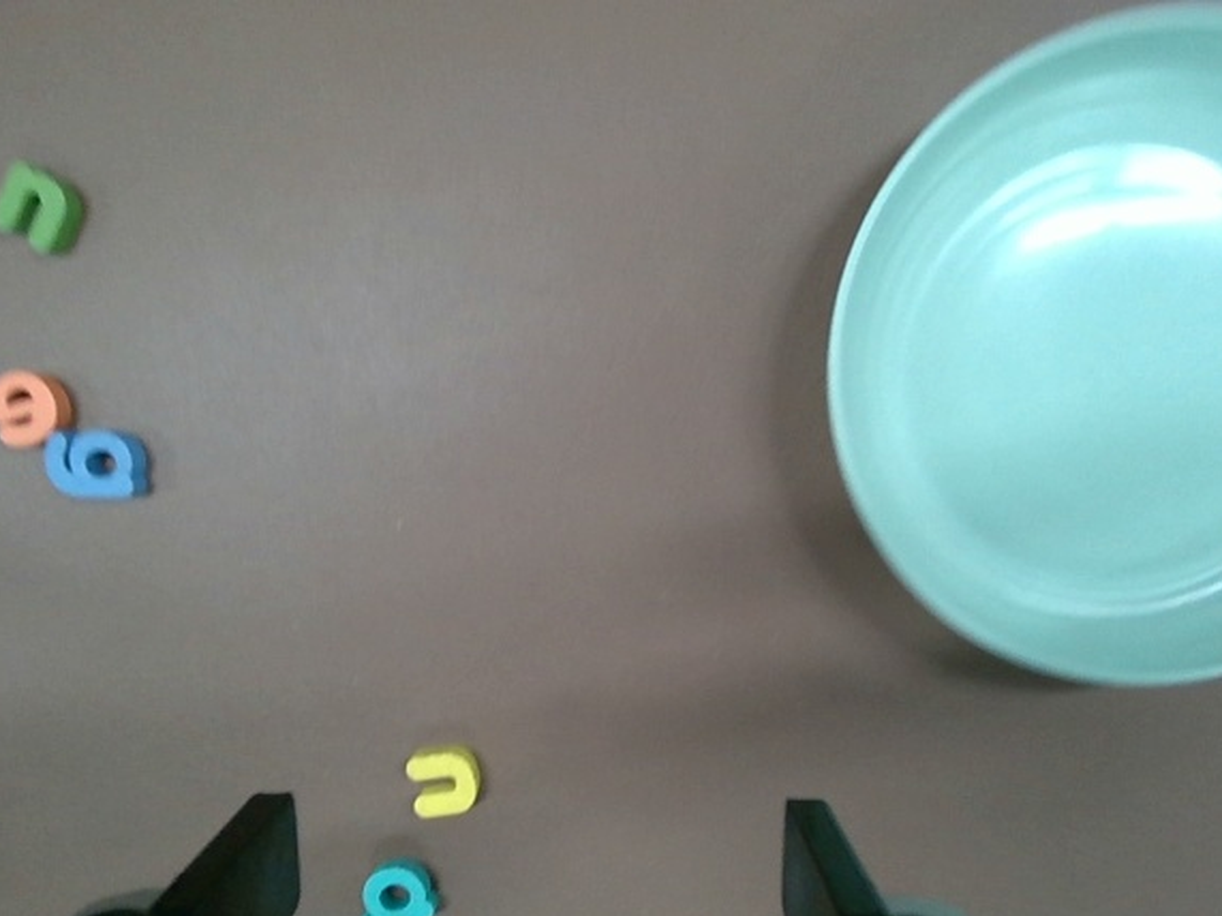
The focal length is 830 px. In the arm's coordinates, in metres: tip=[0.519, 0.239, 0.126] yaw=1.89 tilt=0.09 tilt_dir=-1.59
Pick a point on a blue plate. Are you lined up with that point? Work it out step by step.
Blue plate: at (1056, 337)
Spot straight below the gripper: (601, 652)
Offset right in the picture ~ 0.150 m
Offset up in the picture ~ 0.107 m
Picture right, in the arm's axes = (cos(yaw), sin(yaw)) = (cos(1.89), sin(1.89)) = (-0.314, 0.949)
Picture up, in the arm's axes = (-sin(yaw), cos(yaw)) = (-0.949, -0.314)
Move = offset right * picture right + offset up * picture up = 0.150 * (-0.314, 0.949) + 0.107 * (-0.949, -0.314) = (-0.149, 0.109) m
Target = tip + move = (0.519, 0.239) + (-0.149, 0.109) = (0.370, 0.348) m
Distance to move = sqrt((-0.149)**2 + 0.109**2) = 0.185 m
Lined up (within 0.02 m)? 0.185 >= 0.02, so no
